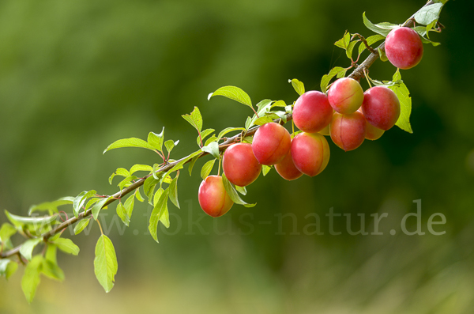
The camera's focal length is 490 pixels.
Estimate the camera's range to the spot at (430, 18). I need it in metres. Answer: Maybe 0.306 m.
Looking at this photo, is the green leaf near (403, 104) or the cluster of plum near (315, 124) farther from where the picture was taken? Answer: The green leaf is farther.
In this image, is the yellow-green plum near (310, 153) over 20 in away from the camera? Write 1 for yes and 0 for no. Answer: 0
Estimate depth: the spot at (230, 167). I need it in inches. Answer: That's 12.9 in.
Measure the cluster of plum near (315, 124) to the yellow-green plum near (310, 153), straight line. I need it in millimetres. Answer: I'd say 19 mm.
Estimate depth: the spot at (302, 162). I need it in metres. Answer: 0.317 m, roughly.
